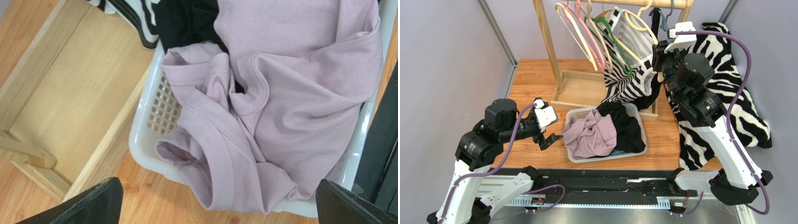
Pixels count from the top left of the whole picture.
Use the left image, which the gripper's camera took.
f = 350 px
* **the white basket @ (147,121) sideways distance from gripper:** 9 centimeters left
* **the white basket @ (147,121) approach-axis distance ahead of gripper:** 22 centimeters
